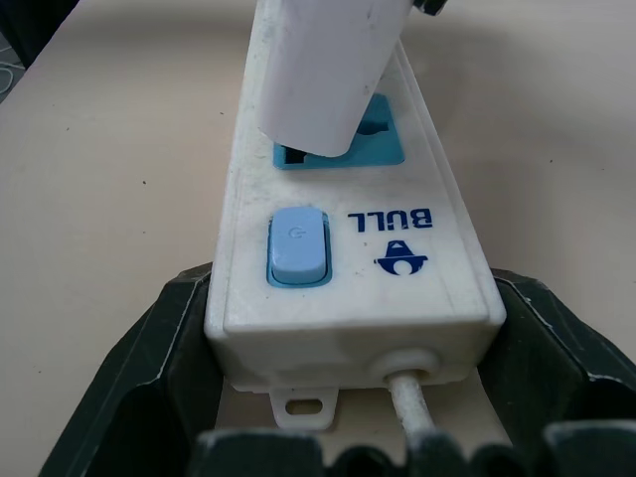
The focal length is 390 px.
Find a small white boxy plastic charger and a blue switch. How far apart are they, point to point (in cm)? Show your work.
Small white boxy plastic charger: at (352, 278), depth ~ 7.4 cm
Blue switch: at (296, 231), depth ~ 7.8 cm
Gap in the image plane ~ 1.4 cm
Depth gap = 7.8 - 7.4 = 0.4 cm
Straight-line distance = sqrt(gap in the image plane**2 + depth gap**2) = sqrt(1.4**2 + 0.4**2) = 1.5 cm
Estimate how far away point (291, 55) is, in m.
0.075
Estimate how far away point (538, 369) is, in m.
0.066
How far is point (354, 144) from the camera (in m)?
0.098
